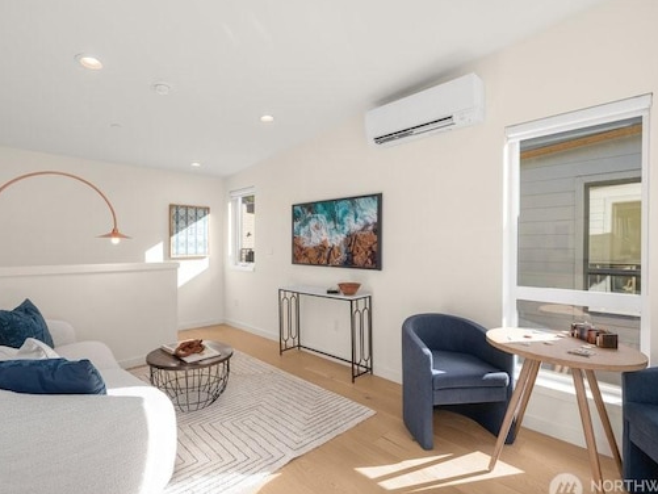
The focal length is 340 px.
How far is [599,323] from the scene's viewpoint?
8.15 feet

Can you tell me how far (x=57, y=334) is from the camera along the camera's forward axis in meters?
2.62

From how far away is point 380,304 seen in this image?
3428 millimetres

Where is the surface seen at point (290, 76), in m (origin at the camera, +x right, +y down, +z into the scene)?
(-0.32, -1.35, 2.72)

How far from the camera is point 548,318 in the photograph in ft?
8.74

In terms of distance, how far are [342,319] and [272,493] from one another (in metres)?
2.08

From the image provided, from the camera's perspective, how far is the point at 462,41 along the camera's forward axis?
2.51 metres

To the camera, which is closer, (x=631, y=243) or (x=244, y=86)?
(x=631, y=243)

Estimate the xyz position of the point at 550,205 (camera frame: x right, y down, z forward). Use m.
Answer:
(1.56, -0.29, 2.64)

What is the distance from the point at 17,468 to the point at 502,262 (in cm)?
292

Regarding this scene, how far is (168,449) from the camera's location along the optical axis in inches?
60.1

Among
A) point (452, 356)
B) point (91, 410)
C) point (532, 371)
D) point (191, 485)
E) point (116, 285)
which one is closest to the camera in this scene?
point (91, 410)

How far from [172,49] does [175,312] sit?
2.68 m

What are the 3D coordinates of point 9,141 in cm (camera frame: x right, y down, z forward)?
(-342, -113, 334)

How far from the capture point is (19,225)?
11.7 ft

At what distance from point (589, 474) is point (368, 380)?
164 cm

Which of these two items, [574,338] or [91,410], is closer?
[91,410]

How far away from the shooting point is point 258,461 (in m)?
2.01

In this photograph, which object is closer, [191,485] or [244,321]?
[191,485]

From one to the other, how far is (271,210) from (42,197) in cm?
272

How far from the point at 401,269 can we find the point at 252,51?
7.10 feet

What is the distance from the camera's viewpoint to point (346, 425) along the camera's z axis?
97.7 inches

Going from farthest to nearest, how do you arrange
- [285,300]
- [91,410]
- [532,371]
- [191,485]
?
1. [285,300]
2. [532,371]
3. [191,485]
4. [91,410]
